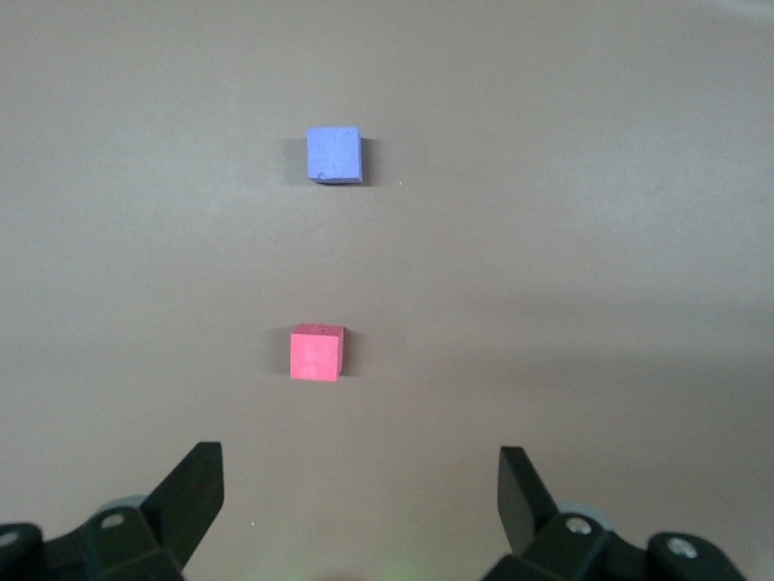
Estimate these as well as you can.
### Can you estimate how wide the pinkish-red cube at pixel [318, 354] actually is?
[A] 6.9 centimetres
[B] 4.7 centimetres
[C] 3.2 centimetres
A

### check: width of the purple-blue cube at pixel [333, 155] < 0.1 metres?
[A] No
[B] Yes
B

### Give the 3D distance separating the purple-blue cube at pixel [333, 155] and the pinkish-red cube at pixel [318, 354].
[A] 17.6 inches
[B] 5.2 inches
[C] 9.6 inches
C

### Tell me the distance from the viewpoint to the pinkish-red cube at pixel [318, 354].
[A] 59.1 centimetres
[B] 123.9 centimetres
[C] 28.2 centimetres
A

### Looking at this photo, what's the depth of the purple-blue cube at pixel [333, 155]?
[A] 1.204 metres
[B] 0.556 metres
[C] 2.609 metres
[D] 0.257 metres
B

